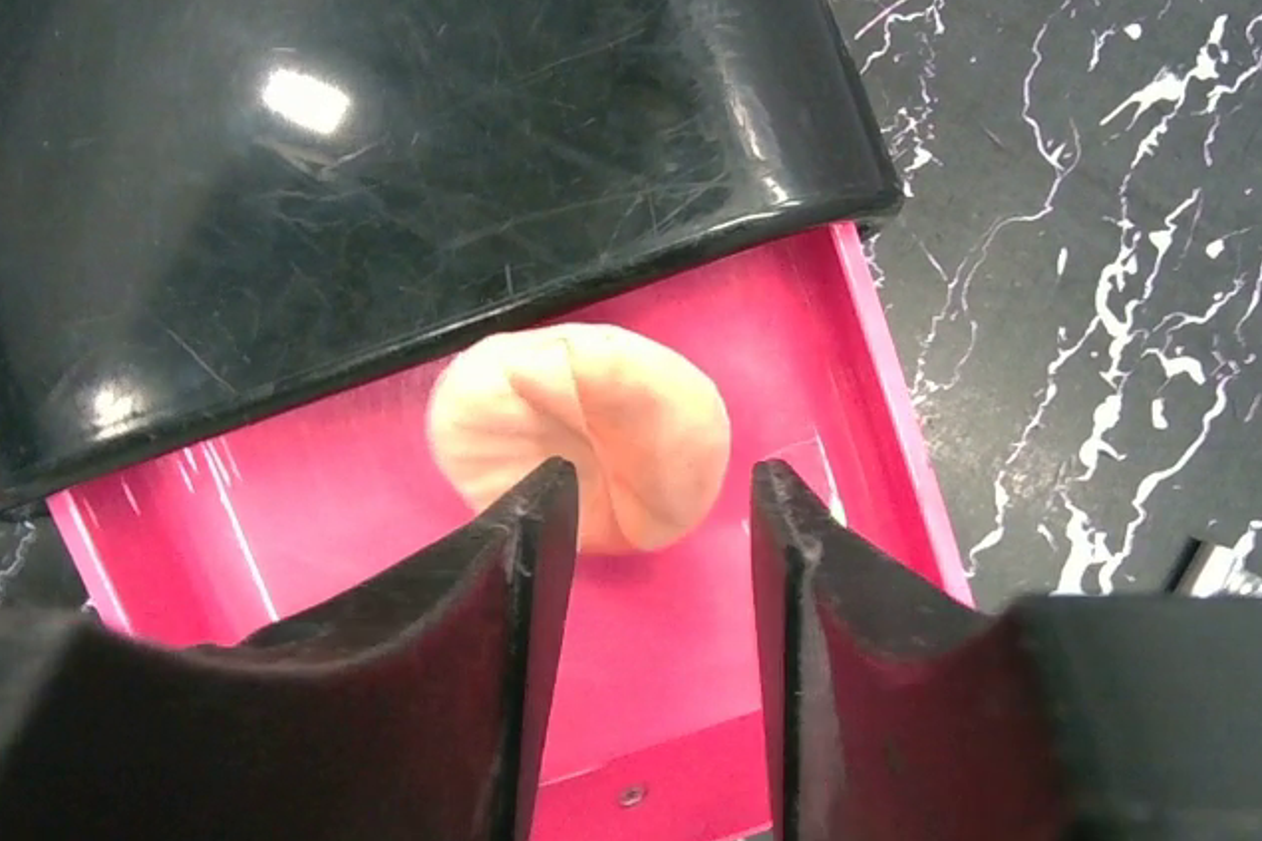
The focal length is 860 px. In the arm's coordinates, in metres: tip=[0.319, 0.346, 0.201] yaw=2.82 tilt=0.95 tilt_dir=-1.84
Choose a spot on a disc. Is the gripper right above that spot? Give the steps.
Disc: at (585, 432)
Going straight down, the gripper lands at: (672, 470)
Gap right in the image: about -0.017 m
Gap up in the image: about 0.008 m
Image right, in the arm's axes = (cos(yaw), sin(yaw)) = (cos(2.82), sin(2.82)) = (-0.949, 0.316)
Image up, in the arm's axes = (-sin(yaw), cos(yaw)) = (-0.316, -0.949)
Move = gap right * image right + gap up * image up = -0.017 * (-0.949, 0.316) + 0.008 * (-0.316, -0.949) = (0.014, -0.013) m
Target = tip + move = (0.319, 0.346) + (0.014, -0.013) = (0.333, 0.333) m
Length of the move = sqrt(0.014^2 + (-0.013)^2) = 0.019 m
Lined up (within 0.02 m)? 0.019 < 0.02, so yes
